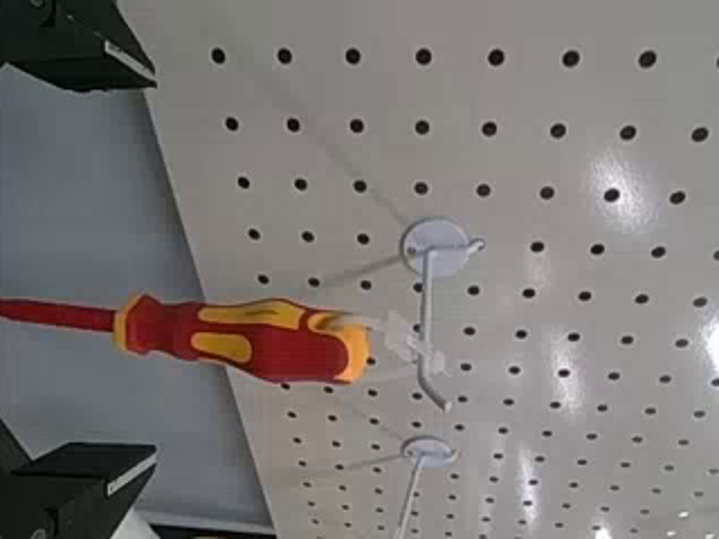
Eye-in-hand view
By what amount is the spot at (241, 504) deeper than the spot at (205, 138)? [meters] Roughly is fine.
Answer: 0.26 m
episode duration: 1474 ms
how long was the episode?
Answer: 1474 ms
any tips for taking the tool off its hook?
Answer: Grip it firmly by the handle and slide the loop off the hook's tip without yanking.
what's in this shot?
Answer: A red and yellow screwdriver hangs from a hook on a white pegboard, with black gripper fingers at the left edge.
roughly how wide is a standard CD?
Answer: A standard CD is 12 cm across.
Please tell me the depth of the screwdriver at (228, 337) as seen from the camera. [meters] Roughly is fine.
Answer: 0.18 m
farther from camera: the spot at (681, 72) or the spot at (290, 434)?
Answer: The spot at (290, 434)
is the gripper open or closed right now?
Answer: Open
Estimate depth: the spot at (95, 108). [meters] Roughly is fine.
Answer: 0.27 m
